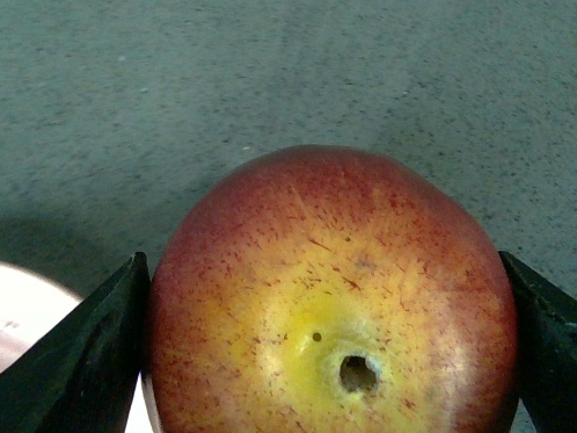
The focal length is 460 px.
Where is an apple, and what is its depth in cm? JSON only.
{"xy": [333, 303], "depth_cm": 7.2}
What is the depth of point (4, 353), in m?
0.19
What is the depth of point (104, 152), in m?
0.25
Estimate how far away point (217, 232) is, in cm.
8.0
